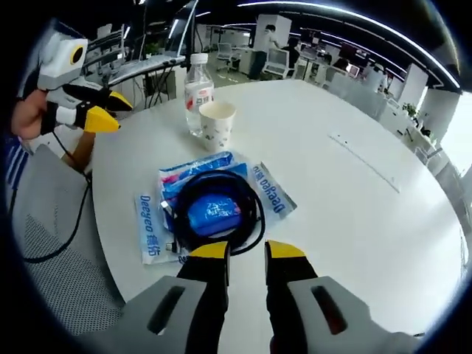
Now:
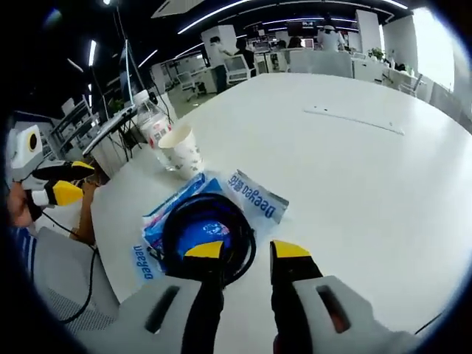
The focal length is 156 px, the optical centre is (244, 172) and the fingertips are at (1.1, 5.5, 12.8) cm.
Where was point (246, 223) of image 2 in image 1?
[259, 209]
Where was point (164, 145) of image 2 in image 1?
[204, 113]
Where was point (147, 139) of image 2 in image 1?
[184, 97]
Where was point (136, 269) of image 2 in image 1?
[138, 219]
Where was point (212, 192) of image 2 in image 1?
[237, 174]
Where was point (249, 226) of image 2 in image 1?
[261, 213]
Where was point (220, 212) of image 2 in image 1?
[237, 193]
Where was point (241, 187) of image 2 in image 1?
[260, 179]
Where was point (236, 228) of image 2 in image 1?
[247, 211]
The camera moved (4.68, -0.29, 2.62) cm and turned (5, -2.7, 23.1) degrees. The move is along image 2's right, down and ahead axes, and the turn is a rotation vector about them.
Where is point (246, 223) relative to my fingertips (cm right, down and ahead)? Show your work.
Same point in image 1: (259, 209)
Lens distortion: small
Without the rotation = (259, 209) rotated by (-5, 2.7, -23.1) degrees = (283, 213)
Disparity in x = 283 - 246 = 37 px
Pixels from centre = 283 - 244 = 39 px
Depth = (focal length * move right - pixels from centre * move ahead) / disparity = (156 * 4.68 - 39 * 2.62) / 37 = (730.08 - 102.18) / 37 = 627.9 / 37 = 17.0 cm
Right of the camera: about 0.3 cm
Down from the camera: about 5.8 cm
Offset = (right, down, depth) - fingertips = (0.3, 5.8, 17.0) - (1.1, 5.5, 12.8) = (-0.8, 0.3, 4.2) cm
Would the fingertips close on that exact spot? no
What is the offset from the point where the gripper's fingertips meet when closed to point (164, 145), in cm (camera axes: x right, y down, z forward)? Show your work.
Same point in image 1: (204, 113)
Lens distortion: too large to triangulate
Estimated depth: about 24.5 cm
Right of the camera: about -13.9 cm
Down from the camera: about -4.7 cm
Offset = (right, down, depth) - fingertips = (-13.9, -4.7, 24.5) - (1.1, 5.5, 12.8) = (-15.0, -10.2, 11.7) cm
Would the fingertips close on that exact spot? no
